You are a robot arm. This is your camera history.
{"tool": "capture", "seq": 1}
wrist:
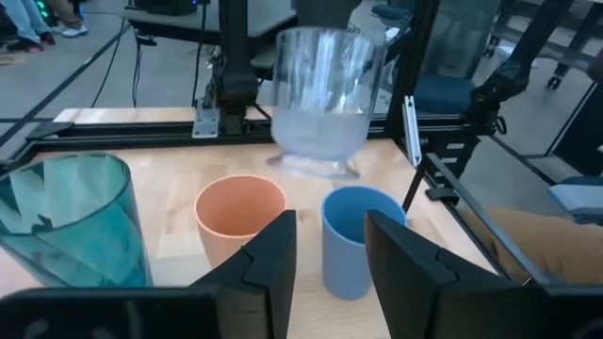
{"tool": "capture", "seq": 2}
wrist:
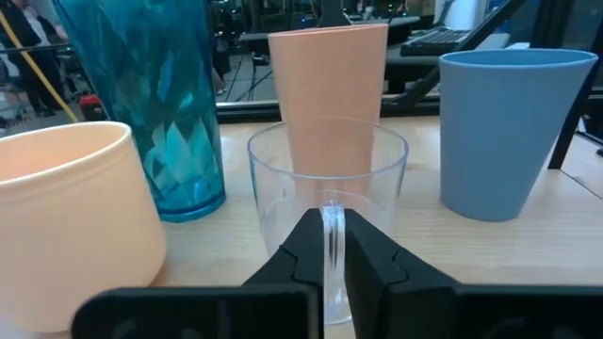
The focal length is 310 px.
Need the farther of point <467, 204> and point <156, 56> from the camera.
point <467, 204>
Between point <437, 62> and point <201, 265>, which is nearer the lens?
point <201, 265>
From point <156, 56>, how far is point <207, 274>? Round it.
14 centimeters
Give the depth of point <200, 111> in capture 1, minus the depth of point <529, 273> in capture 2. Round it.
52 centimeters
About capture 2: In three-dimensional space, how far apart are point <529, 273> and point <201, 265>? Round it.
20 centimeters
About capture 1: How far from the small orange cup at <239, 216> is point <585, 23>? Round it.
400 centimeters
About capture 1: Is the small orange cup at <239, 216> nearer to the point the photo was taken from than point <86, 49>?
yes
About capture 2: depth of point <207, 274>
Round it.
20 centimeters
